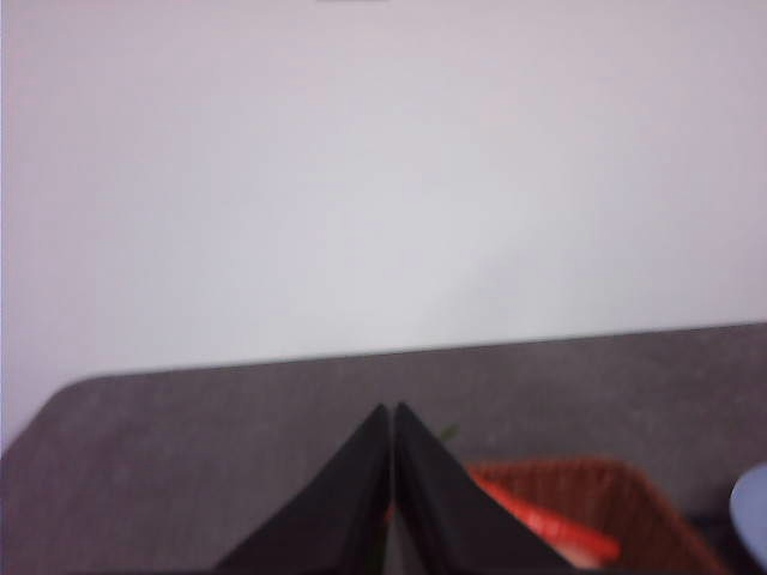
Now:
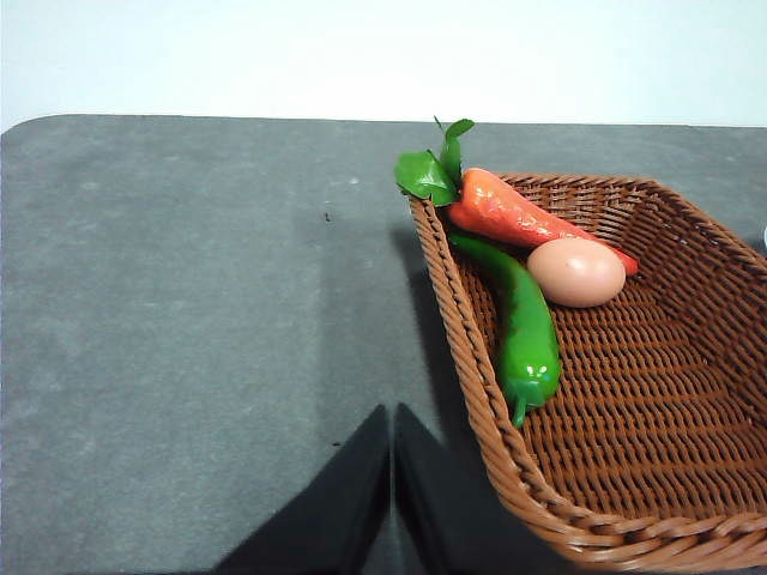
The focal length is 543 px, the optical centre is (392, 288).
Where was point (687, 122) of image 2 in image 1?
[656, 328]
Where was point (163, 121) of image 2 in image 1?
[185, 376]
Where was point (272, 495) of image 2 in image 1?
out of view
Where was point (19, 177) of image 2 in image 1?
[59, 469]
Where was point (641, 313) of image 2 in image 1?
out of view
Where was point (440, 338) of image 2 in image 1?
out of view
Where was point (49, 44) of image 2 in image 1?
[86, 323]
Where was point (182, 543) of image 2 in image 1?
out of view
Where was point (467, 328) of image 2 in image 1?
out of view
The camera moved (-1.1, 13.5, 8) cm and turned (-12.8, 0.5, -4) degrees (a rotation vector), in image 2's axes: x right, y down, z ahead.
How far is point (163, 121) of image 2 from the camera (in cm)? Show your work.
Same point in image 1: (185, 376)
Lens distortion: small
Without the rotation = (185, 376) rotated by (12.8, -0.5, 4) degrees = (180, 239)
Disparity in y = 239 − 121 = 118 px
Pixels from centre = 239 − 288 = -49 px
Depth = (focal length × move down − pixels from centre × move ahead) ÷ disparity = (543 × 13.5 − (-49) × 8) ÷ 118 = (7330.5 − (-392)) ÷ 118 = 7722.5 ÷ 118 = 65.4 cm
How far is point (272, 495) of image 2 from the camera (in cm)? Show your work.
Same point in image 1: out of view, so can't triangulate
Estimated depth ≈ 24.0 cm
